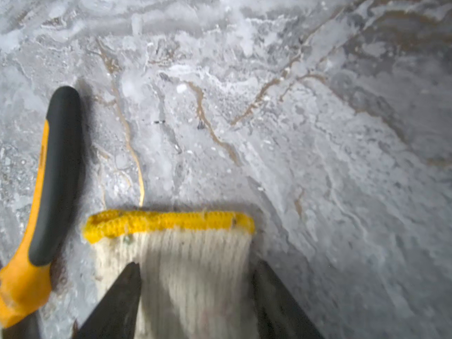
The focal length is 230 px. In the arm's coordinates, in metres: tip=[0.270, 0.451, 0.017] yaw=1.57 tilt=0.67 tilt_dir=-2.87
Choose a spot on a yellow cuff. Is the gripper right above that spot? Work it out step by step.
Yellow cuff: at (169, 220)
Going straight down, the gripper lands at: (199, 276)
Error right in the image ≈ -0.012 m
Error up in the image ≈ 0.020 m
Image right, in the arm's axes = (cos(yaw), sin(yaw)) = (cos(1.57), sin(1.57)) = (0.001, 1.000)
Image up, in the arm's axes = (-sin(yaw), cos(yaw)) = (-1.000, 0.001)
Move = error right * image right + error up * image up = -0.012 * (0.001, 1.000) + 0.020 * (-1.000, 0.001) = (-0.020, -0.012) m
New position = tip + move = (0.270, 0.451) + (-0.020, -0.012) = (0.250, 0.439) m
Distance to move = sqrt((-0.020)^2 + (-0.012)^2) = 0.023 m
Lined up (within 0.02 m)? 0.023 >= 0.02, so no
